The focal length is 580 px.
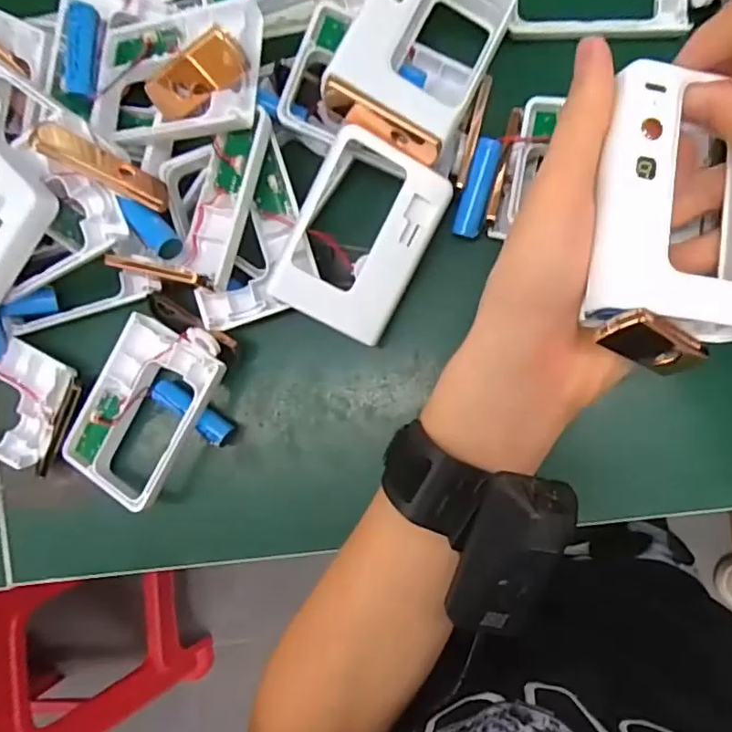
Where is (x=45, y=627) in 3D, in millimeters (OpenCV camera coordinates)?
(-611, 504, 1131)

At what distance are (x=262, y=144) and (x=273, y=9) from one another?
3.71 inches

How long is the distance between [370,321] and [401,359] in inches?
1.34

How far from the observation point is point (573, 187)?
21.7 centimetres

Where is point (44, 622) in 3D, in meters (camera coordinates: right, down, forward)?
(-0.609, 0.492, 1.125)

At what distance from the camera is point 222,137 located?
0.313 meters

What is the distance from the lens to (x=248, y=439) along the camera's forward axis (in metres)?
0.345

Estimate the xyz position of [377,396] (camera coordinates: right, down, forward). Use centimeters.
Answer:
(0.7, 1.8, 33.2)

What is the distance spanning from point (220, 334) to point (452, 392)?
0.149m

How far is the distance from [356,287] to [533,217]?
4.39 inches

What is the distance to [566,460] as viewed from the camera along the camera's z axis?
39.6cm

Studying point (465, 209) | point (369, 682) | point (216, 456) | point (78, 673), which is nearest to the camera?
point (369, 682)

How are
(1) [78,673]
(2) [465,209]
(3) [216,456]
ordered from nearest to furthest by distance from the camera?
(2) [465,209] → (3) [216,456] → (1) [78,673]

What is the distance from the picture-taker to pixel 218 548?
34.4cm

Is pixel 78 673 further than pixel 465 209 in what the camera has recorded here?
Yes

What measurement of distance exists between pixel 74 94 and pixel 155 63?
0.163ft

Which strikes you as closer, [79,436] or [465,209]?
[465,209]

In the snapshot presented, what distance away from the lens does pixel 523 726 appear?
21.8 centimetres

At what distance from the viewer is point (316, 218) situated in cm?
33.2

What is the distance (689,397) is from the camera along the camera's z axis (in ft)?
1.251

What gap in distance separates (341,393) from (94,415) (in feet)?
0.473

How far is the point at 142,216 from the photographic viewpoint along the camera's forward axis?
0.999ft

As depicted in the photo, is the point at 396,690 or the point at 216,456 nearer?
the point at 396,690
